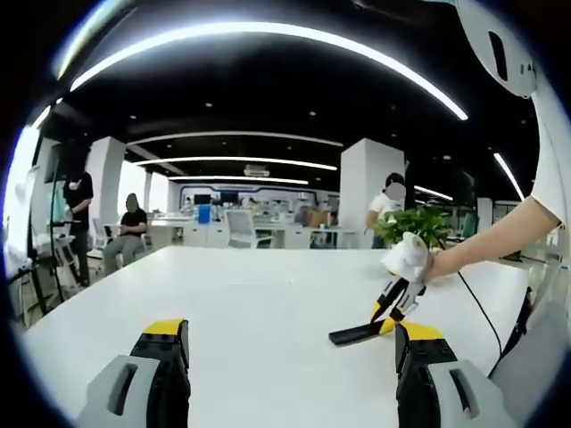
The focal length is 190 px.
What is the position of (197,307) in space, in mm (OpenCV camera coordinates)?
(-240, 191, 392)

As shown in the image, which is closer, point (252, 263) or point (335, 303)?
point (335, 303)

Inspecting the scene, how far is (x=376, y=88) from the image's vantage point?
172.0 cm

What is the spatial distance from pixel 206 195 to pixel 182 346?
4938 millimetres

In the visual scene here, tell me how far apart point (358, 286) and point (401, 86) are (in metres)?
2.435

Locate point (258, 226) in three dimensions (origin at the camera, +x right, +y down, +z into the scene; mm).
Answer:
(-519, -32, 2612)

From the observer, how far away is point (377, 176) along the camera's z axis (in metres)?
2.909

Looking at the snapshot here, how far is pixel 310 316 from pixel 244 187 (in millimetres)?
4499

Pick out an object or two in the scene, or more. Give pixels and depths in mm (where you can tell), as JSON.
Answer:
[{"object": "green potted plant", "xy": [412, 230]}, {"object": "white pillar", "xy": [364, 201], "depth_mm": 2895}, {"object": "remote", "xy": [355, 333], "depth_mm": 316}]

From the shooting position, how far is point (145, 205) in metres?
3.639

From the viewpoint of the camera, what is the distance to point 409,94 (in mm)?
1627

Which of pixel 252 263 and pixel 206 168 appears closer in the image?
pixel 252 263

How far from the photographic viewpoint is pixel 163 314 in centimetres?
32.2

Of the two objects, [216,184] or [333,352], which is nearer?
[333,352]

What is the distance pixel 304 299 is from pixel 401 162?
343.8cm

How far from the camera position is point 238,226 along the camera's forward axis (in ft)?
6.958

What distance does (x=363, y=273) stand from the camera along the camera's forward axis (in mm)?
747

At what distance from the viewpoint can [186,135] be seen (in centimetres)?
267.3
